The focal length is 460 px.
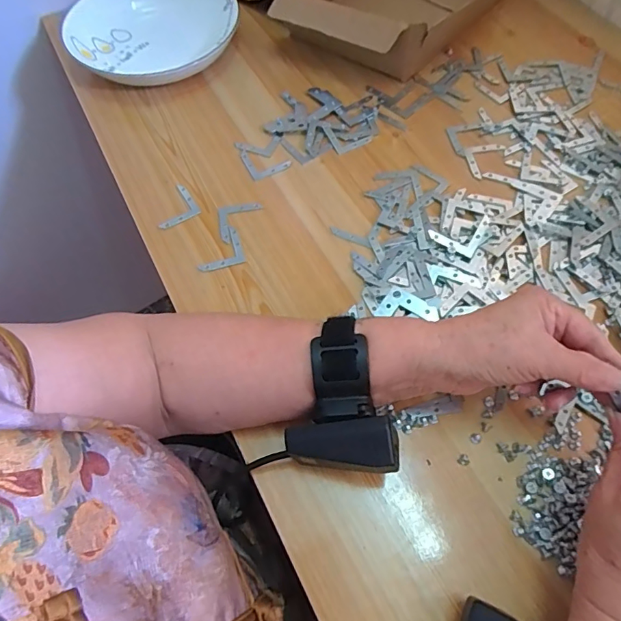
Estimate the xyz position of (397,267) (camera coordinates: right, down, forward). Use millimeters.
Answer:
(74, -37, 398)

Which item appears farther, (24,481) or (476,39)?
(476,39)

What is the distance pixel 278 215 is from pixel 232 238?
49 millimetres

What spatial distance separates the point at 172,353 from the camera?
0.990ft

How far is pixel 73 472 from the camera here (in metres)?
0.186

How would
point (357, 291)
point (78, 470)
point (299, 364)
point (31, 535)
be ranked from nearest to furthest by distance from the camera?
point (31, 535) → point (78, 470) → point (299, 364) → point (357, 291)

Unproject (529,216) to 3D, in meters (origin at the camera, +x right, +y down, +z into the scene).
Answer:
(0.198, -0.085, 0.423)

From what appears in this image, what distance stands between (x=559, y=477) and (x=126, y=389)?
0.290m

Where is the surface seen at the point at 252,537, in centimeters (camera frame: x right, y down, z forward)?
(-5.2, 20.4, 41.1)

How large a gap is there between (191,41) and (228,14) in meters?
0.056

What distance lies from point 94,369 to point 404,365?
18.4 cm

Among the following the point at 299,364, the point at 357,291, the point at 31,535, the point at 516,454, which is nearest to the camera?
the point at 31,535

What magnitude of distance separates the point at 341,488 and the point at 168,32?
0.577 m

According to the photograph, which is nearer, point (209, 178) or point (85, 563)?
point (85, 563)

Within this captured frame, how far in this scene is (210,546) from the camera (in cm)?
21.5

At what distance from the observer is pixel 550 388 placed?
0.296 metres

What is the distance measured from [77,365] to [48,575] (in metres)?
0.123

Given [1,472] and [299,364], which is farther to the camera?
[299,364]

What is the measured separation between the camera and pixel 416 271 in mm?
395

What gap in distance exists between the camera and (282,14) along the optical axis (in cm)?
50.3

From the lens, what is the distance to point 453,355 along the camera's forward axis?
0.276m

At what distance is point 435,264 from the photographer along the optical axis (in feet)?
1.304

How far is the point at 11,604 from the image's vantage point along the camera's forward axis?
144 millimetres
